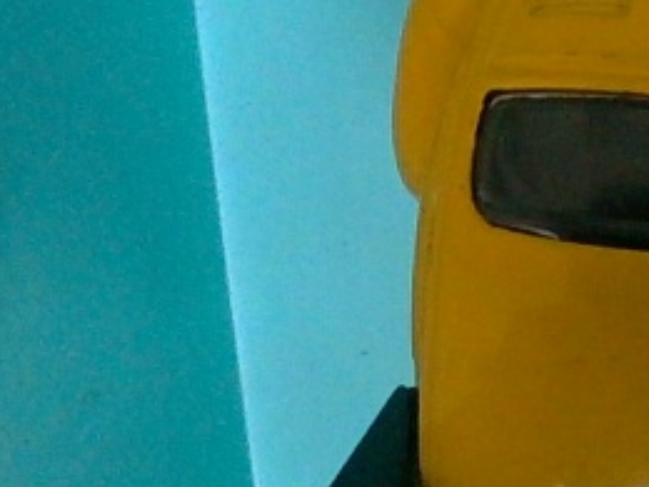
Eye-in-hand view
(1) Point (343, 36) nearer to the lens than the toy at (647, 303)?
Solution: No
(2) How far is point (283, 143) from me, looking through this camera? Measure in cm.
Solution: Depth: 23.3 cm.
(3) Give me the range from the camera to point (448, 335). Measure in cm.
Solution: Close to 8.2 cm.
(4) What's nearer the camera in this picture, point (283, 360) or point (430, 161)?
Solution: The closer one is point (430, 161).
